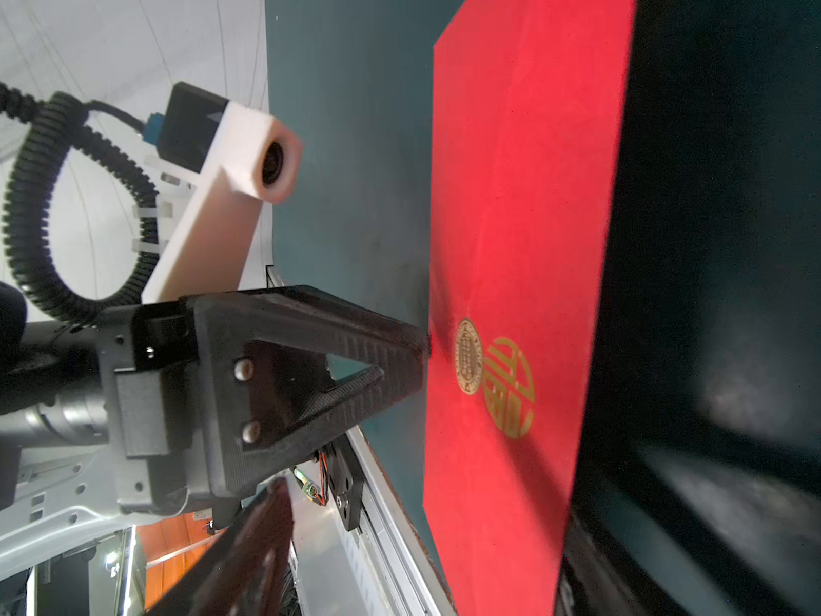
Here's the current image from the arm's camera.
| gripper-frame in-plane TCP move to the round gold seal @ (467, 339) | 2.1 cm to the right and 2.2 cm up |
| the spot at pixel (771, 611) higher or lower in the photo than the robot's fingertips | lower |
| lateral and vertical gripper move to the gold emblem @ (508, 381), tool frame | 2.9 cm to the right and 2.5 cm up |
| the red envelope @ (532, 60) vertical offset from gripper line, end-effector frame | 9.9 cm up |
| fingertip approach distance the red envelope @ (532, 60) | 3.5 cm |
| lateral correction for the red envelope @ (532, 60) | right |
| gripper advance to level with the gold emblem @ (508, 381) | 1.7 cm |
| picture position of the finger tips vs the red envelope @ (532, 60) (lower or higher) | lower |
